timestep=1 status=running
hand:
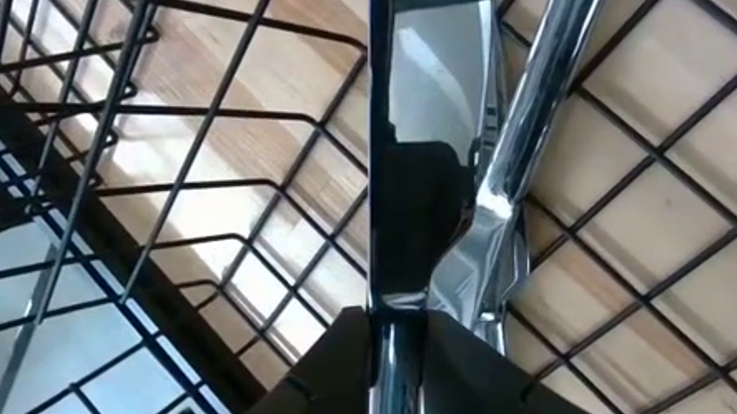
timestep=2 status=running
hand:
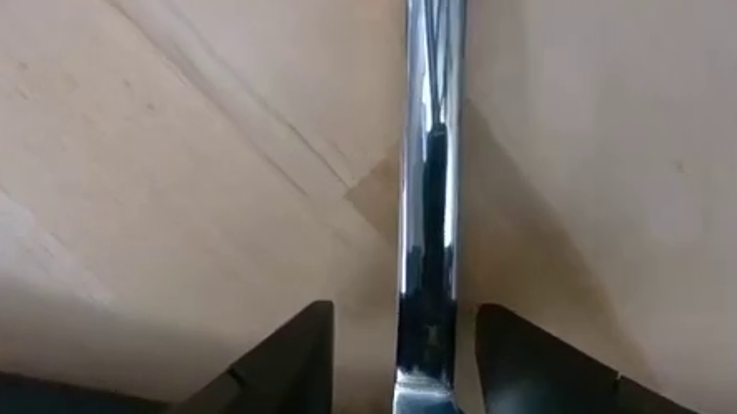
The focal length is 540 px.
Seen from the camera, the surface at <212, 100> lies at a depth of 11.3 cm.
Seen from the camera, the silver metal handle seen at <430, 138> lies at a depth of 10.4 cm.
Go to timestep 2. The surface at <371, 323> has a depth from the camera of 11.8 cm.
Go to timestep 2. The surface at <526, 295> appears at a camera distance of 11.7 cm.
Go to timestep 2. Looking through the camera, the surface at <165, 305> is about 11.7 cm away.
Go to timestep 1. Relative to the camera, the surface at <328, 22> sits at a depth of 16.3 cm.
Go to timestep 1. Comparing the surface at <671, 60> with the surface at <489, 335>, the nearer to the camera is the surface at <671, 60>.
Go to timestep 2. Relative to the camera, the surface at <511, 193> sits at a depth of 11.5 cm.
